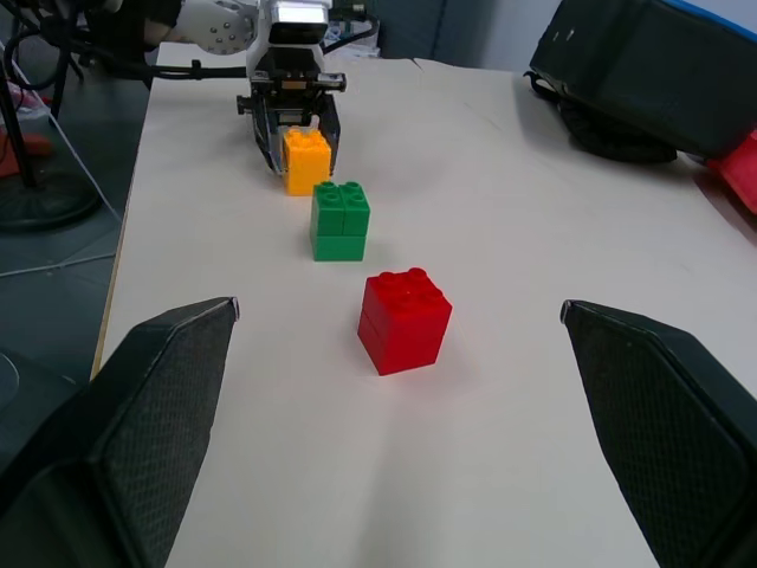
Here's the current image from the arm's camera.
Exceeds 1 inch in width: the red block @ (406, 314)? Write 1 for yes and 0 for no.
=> 1
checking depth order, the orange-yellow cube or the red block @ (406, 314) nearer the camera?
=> The red block
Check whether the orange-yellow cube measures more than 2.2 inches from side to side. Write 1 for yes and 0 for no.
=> 0
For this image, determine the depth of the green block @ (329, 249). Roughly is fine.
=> 12 inches
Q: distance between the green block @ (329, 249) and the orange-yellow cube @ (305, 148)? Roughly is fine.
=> 4 inches
